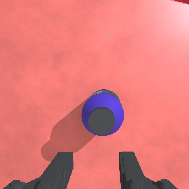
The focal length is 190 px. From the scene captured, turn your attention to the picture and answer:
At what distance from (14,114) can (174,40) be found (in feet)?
0.96

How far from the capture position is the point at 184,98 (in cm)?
31.6

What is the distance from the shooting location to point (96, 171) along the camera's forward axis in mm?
340

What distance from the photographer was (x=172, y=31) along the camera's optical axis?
30.6 cm

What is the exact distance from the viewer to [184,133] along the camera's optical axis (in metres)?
0.32

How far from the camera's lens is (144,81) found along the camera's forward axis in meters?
0.32

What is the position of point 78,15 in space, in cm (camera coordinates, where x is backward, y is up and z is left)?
(-31.5, 12.6, 2.6)

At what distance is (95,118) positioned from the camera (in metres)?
0.22

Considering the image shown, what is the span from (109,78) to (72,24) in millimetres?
105

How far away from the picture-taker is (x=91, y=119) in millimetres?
217

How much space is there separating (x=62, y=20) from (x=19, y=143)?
0.713 ft

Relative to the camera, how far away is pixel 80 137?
13.22 inches

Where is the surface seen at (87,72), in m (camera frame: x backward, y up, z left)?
(-0.323, 0.036, 0.011)

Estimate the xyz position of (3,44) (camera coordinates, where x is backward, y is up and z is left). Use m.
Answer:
(-0.329, 0.081, 0.148)

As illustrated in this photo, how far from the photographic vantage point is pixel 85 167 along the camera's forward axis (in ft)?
1.12

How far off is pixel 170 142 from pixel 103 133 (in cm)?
16.6
